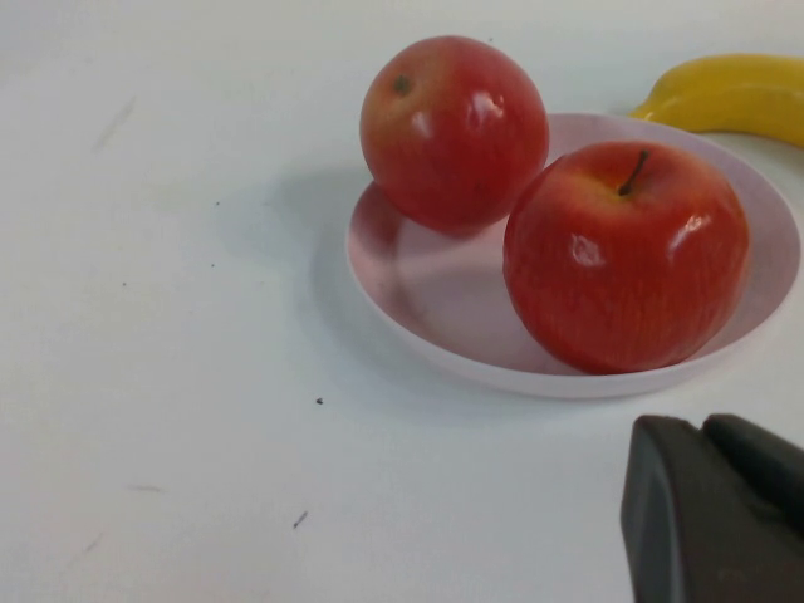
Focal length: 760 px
> For grasp planning: is the width of the apple located at (x=626, y=244) less than 100 mm? Yes or no?
yes
> Seen in the photo, is the pale pink plate located at (x=436, y=288) positioned left or right of the apple located at (x=626, y=244)?
left
> Keeping the pale pink plate located at (x=436, y=288) where it is, which way must the banana located at (x=719, y=93) be moved to reach it, right or left?
left
